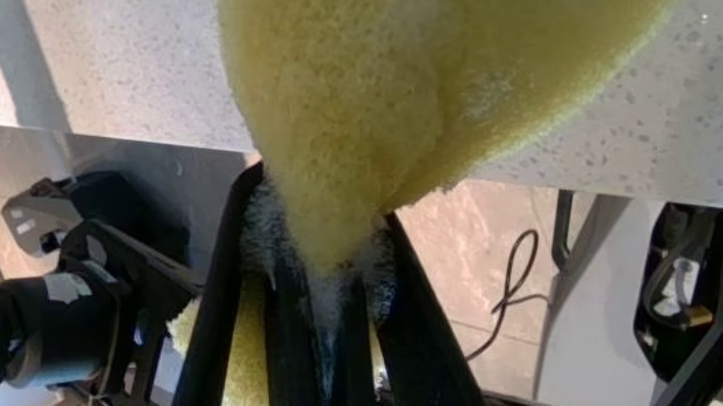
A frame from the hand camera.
camera to pixel column 704, row 292 distance pls
Answer:
~110.7 cm
Estimate the real-world distance between pixel column 648, row 103 and pixel column 565, row 224.
Answer:
~89.1 cm
Does the gap between the lens and pixel column 565, row 224 exceed 90 cm? True or false?
Answer:
true
What's the camera's distance to pixel column 646, row 148?
Answer:
~32.5 cm
the depth at pixel column 561, row 324?
Answer:
~122.6 cm
